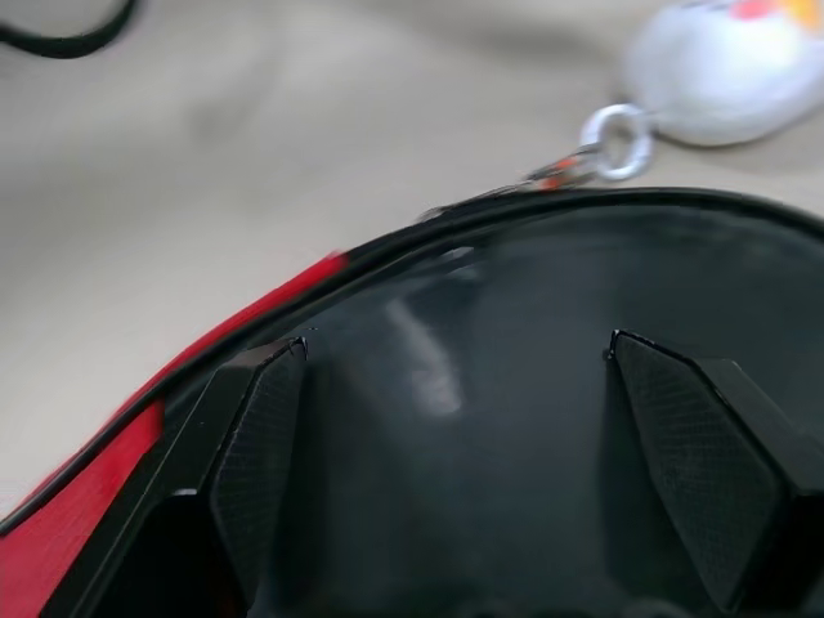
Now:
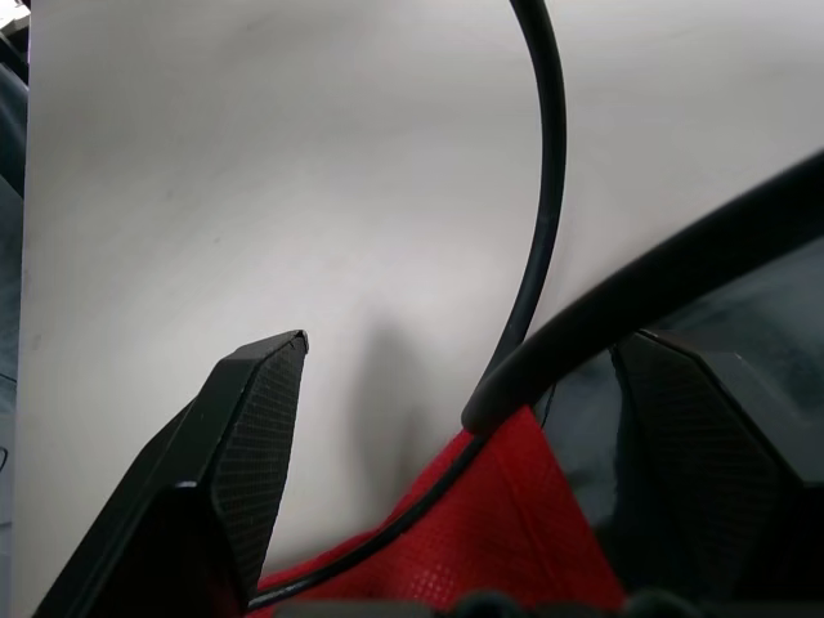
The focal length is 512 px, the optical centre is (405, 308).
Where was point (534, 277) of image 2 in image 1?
moved
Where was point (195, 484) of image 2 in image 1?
on the gripper
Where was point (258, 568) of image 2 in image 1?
on the gripper
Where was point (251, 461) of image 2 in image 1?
on the gripper
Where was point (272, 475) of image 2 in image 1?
on the gripper
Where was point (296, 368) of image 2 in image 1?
on the gripper
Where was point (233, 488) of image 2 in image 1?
on the gripper
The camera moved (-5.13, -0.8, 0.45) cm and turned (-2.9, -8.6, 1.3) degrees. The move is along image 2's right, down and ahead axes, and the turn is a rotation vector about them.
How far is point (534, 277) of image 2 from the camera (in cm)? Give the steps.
Match in image 1: it moved, so can't triangulate
Depth ≈ 11.0 cm
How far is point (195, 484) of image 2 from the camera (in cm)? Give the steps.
Match in image 1: it moves with the camera, so can't triangulate
Depth ≈ 5.8 cm
